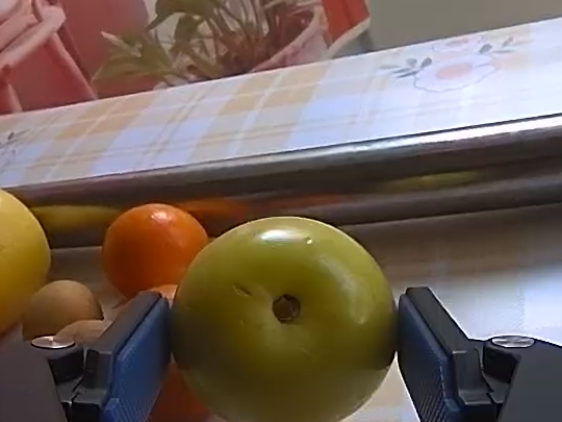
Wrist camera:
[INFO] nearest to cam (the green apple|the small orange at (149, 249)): the green apple
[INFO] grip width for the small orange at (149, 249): 0.036 m
